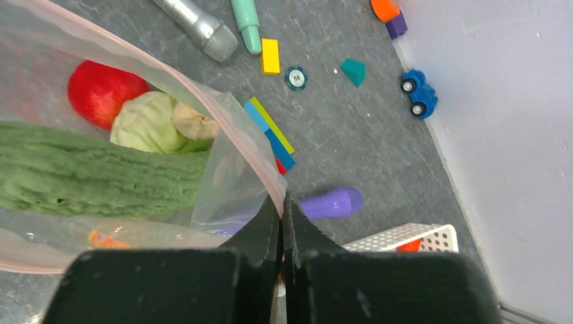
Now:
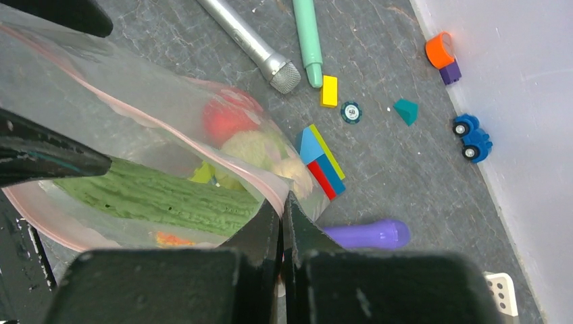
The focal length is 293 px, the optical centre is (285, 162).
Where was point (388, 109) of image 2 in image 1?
[335, 71]
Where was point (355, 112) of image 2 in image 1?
[300, 77]
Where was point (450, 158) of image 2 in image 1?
[399, 117]
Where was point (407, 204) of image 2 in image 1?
[359, 168]
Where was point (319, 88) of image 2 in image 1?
[259, 54]
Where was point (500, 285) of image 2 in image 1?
[445, 235]
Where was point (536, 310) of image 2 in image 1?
[474, 246]
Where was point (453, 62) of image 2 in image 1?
[399, 14]
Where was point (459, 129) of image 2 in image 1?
[406, 87]
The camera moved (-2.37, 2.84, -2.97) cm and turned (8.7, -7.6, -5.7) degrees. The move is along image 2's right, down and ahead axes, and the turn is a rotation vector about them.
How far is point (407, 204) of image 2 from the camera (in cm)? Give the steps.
Same point in image 1: (359, 168)
Lens distortion: small
Without the rotation = (359, 168) rotated by (-8.7, 7.6, 5.7) degrees = (400, 224)
Parallax in y = 224 - 204 = 20 px
Pixels from centre = 224 - 162 = 62 px
Depth = (focal length × move down - pixels from centre × move ahead) / parallax = (293 × 2.84 - 62 × (-2.97)) / 20 = (832.12 - (-184.14)) / 20 = 1016.26 / 20 = 50.8 cm
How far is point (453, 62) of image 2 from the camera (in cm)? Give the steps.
Same point in image 1: (399, 14)
Lens distortion: small
Without the rotation = (399, 14) rotated by (-8.7, 7.6, 5.7) degrees = (450, 72)
Parallax in y = 72 - 62 = 10 px
Pixels from centre = 72 - 162 = -90 px
Depth = (focal length × move down - pixels from centre × move ahead) / parallax = (293 × 2.84 - (-90) × (-2.97)) / 10 = (832.12 - 267.3) / 10 = 564.82 / 10 = 56.5 cm
